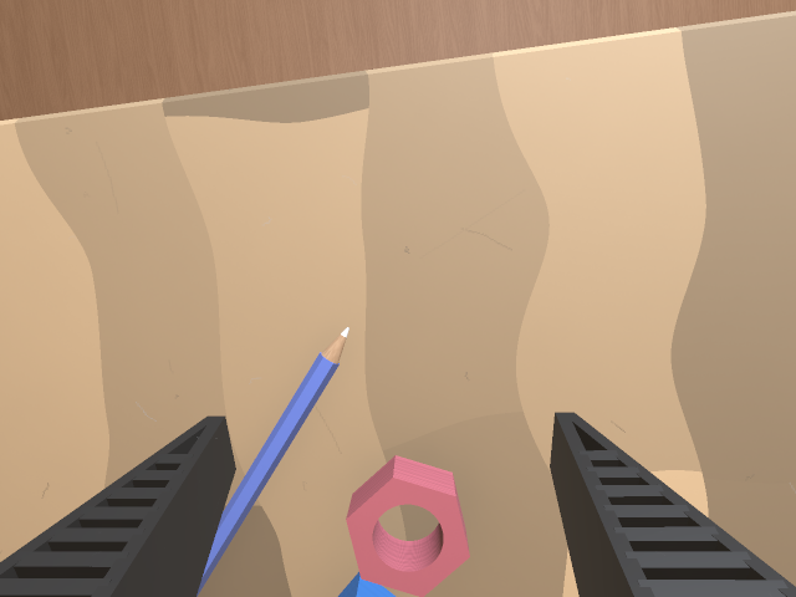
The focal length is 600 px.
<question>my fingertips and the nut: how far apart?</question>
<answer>8.8 centimetres</answer>
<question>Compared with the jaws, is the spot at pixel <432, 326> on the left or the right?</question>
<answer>right</answer>
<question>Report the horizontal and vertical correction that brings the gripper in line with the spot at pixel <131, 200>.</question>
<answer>9.7 centimetres left / 3.4 centimetres up</answer>
